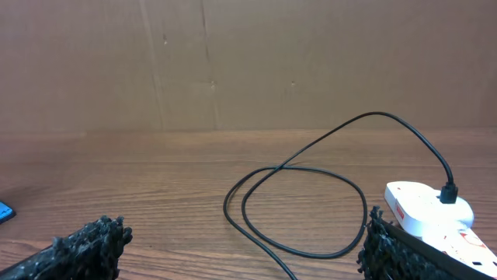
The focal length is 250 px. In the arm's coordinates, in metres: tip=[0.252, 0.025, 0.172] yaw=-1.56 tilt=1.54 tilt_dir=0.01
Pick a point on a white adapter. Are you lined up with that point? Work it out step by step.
White adapter: at (437, 222)
Spot straight below the gripper: below the image
Gap right in the image ≈ 0.193 m
Gap up in the image ≈ 0.129 m
Image right, in the arm's axes = (cos(yaw), sin(yaw)) = (cos(-1.56), sin(-1.56)) = (0.011, -1.000)
Image up, in the arm's axes = (-sin(yaw), cos(yaw)) = (1.000, 0.011)
Move = gap right × image right + gap up × image up = 0.193 × (0.011, -1.000) + 0.129 × (1.000, 0.011) = (0.131, -0.192) m
Goal = tip + move = (0.252, 0.025) + (0.131, -0.192) = (0.383, -0.167) m
Length of the move = √(0.131² + (-0.192)²) = 0.232 m
Lined up (within 0.02 m)? 0.232 ≥ 0.02, so no
